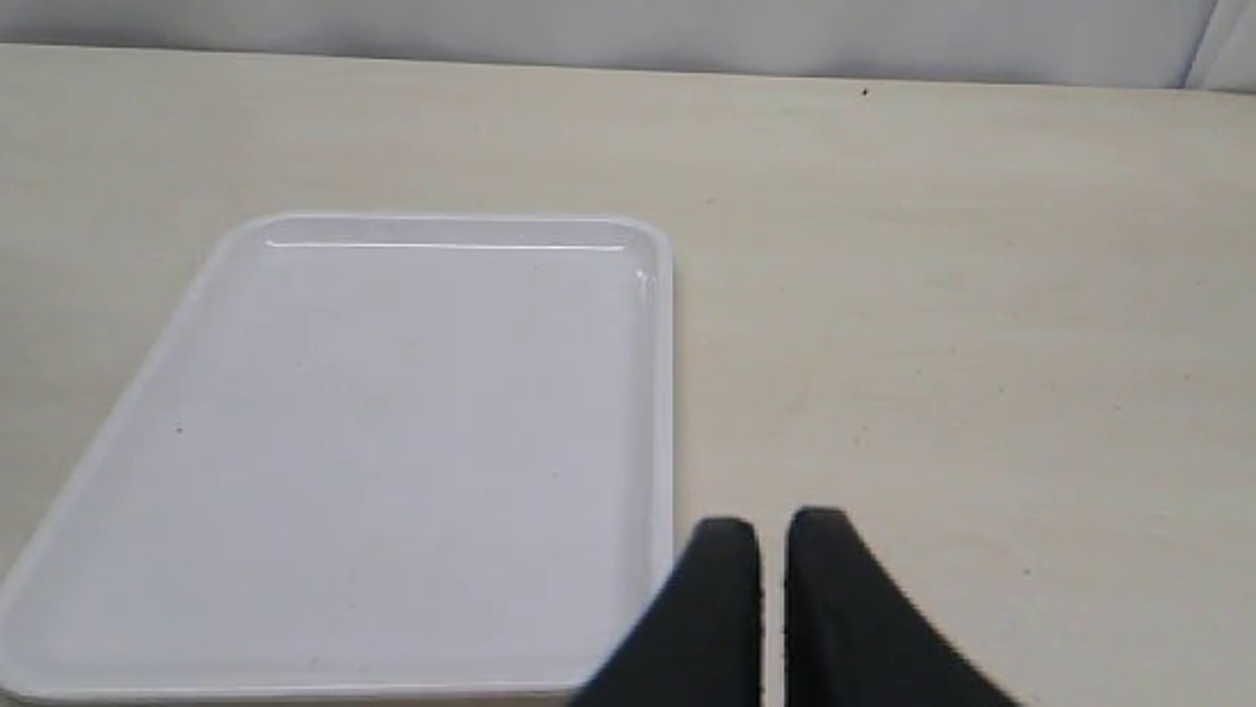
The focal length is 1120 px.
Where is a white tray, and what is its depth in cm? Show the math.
Location: (377, 475)
Opposite edges: (85, 458), (671, 458)
Size in the image = 671 - 85 = 586 px
True size ≈ 19.3 cm
Distance from the camera = focal length * true size / size in the image = 1120 * 19.3 / 586 = 36.9 cm
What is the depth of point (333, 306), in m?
0.464
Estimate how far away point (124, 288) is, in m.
0.472
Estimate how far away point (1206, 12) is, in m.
0.659
